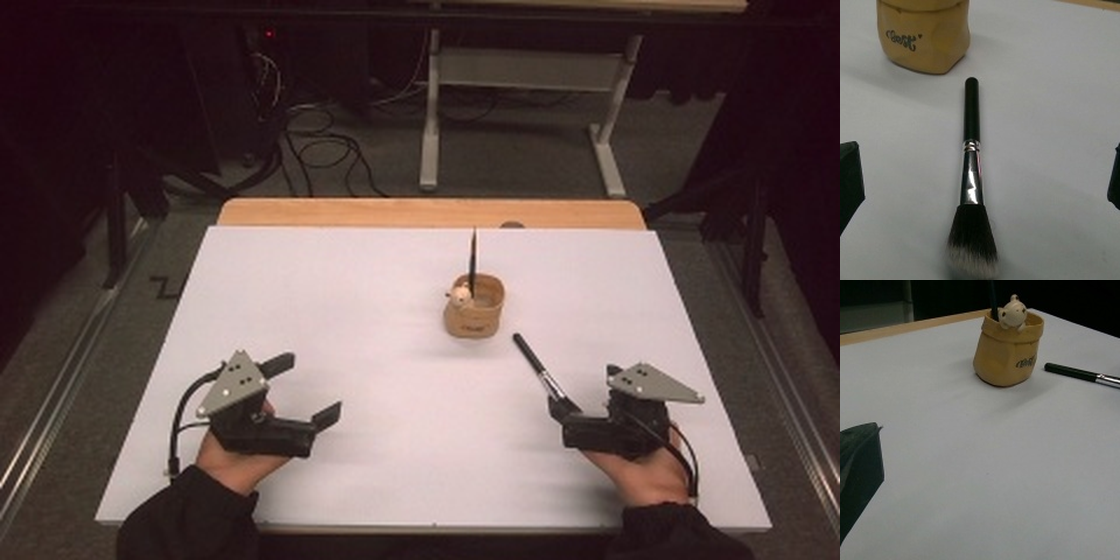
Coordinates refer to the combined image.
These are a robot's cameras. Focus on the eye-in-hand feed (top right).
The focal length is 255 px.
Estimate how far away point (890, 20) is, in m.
0.206
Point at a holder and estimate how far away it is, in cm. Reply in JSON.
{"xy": [923, 39], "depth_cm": 20.5}
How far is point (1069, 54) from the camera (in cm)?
25.7
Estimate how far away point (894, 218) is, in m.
0.142
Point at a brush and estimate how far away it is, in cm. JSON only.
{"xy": [970, 169], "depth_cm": 15.2}
